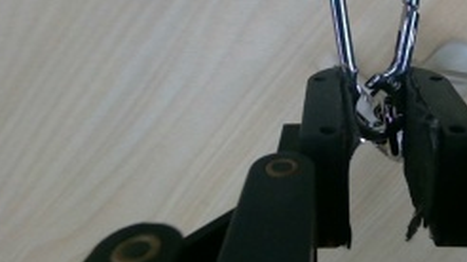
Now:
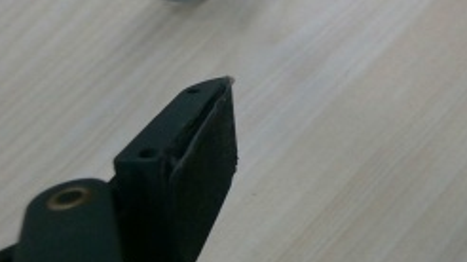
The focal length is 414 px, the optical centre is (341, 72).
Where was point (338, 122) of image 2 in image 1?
[422, 48]
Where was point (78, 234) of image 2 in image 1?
on the gripper
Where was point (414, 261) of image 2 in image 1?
out of view
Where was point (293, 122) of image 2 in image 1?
[367, 52]
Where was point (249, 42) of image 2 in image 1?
out of view
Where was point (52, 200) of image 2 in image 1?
on the gripper
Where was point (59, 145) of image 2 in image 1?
[112, 95]
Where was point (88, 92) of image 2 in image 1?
[126, 33]
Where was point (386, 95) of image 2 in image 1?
out of view
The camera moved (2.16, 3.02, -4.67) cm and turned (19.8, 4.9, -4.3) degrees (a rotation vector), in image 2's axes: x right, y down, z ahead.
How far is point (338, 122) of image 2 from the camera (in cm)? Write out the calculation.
Match in image 1: (422, 48)
Lens distortion: small
Corrected for the turn = (422, 48) rotated by (-19.8, -4.9, 4.3) degrees = (384, 199)
Shift in y = 199 - 122 = 77 px
Pixels from centre = 199 - 72 = 127 px
Depth = (focal length * move down - pixels from centre * move ahead) / shift = (414 * 3.02 - 127 * (-4.67)) / 77 = (1250.28 - (-593.09)) / 77 = 1843.37 / 77 = 23.9 cm
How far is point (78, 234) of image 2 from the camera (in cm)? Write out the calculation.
Match in image 1: it moves with the camera, so can't triangulate
Depth by eye ≈ 5.8 cm
